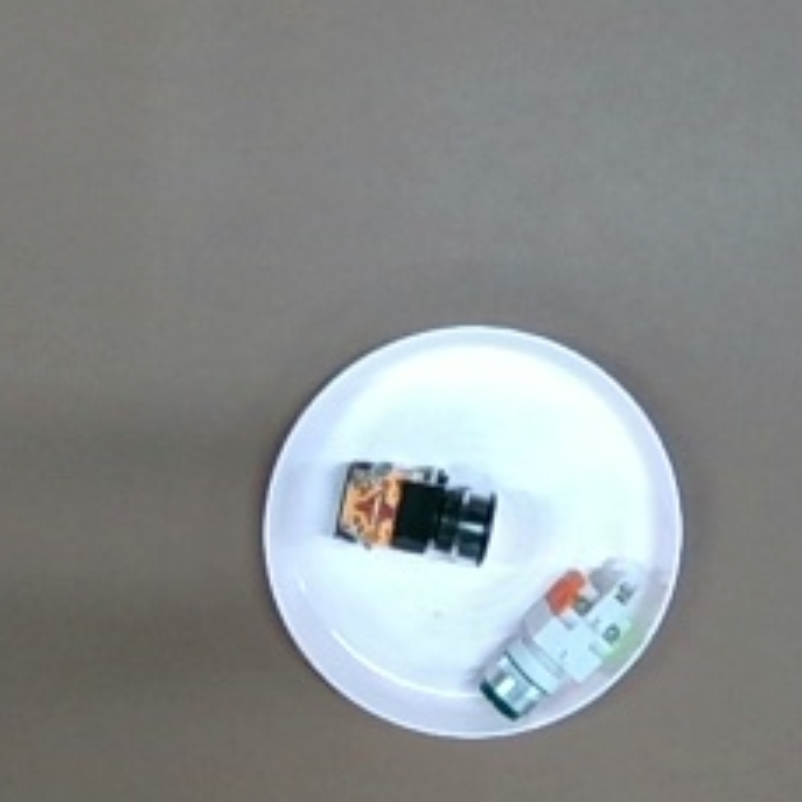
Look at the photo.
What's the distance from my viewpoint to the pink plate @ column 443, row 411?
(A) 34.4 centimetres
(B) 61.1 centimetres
(B)

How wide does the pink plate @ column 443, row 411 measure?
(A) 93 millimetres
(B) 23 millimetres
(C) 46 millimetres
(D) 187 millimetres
(D)

